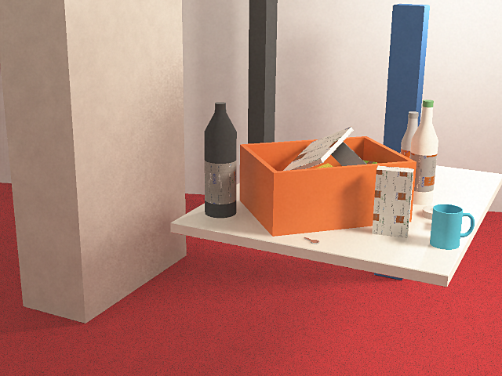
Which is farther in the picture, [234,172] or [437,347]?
[437,347]

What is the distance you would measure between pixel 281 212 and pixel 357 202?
0.696ft

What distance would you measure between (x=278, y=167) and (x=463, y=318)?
4.577 ft

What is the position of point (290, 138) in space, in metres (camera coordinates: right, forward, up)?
(0.243, 4.412, 0.305)

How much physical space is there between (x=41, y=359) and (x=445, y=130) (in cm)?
267.2

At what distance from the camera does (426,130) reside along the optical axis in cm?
204.4

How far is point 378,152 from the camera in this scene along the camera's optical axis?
2086 mm

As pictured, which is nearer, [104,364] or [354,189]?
[354,189]

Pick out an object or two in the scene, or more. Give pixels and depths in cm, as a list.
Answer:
- box (392, 201): 183.1 cm
- bottle (424, 156): 205.2 cm

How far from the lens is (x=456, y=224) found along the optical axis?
1.758 metres

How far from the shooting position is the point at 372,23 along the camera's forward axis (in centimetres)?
413.6

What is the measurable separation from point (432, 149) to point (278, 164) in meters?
0.444

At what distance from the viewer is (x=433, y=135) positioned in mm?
2047

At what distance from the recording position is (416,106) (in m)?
3.147

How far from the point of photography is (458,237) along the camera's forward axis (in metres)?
1.777

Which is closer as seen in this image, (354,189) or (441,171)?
(354,189)

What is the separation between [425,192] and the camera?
6.841 feet

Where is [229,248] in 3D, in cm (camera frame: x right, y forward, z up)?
(-11.3, 375.7, -31.7)
